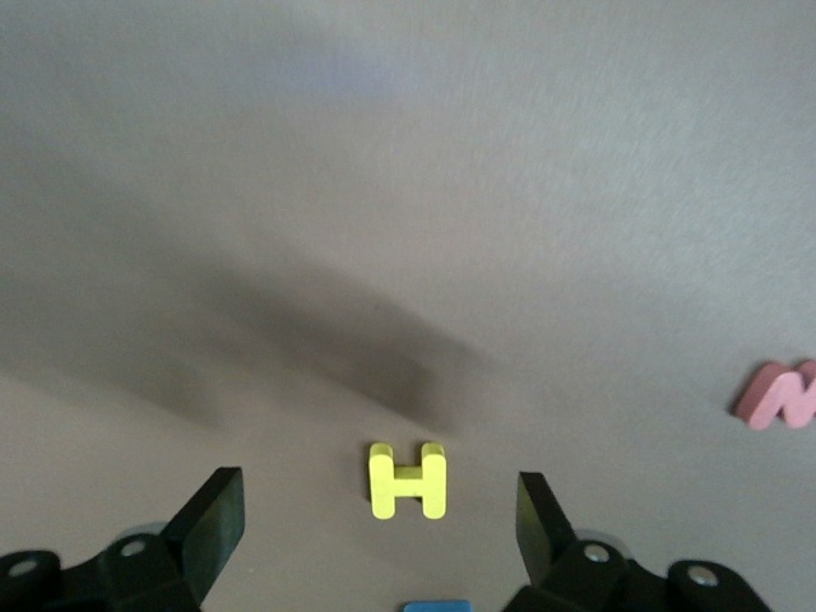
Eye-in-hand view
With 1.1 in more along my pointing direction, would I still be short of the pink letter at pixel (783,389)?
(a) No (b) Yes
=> a
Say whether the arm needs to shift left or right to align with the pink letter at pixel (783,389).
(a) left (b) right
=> b
